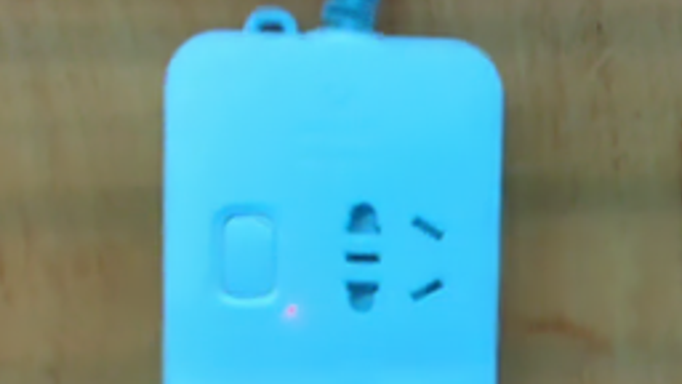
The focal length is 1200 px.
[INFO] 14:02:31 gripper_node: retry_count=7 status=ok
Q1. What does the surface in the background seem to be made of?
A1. It seems to be made of wood, or something with a wood-grain look.

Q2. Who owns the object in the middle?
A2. I can't tell who owns it from the photo.

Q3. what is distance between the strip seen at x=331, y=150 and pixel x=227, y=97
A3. approximately 2.5 cm

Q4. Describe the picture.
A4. A blurry, blue-tinted power strip with a rocker-like switch, a small glowing reddish light and a set of socket slots lies against a brown wood-grain surface.

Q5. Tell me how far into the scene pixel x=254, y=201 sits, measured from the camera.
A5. approximately 26.7 cm

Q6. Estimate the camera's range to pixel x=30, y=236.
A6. approximately 30.0 cm

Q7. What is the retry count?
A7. The retry count is 7.

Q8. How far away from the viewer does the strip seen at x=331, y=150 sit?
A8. approximately 26.7 cm

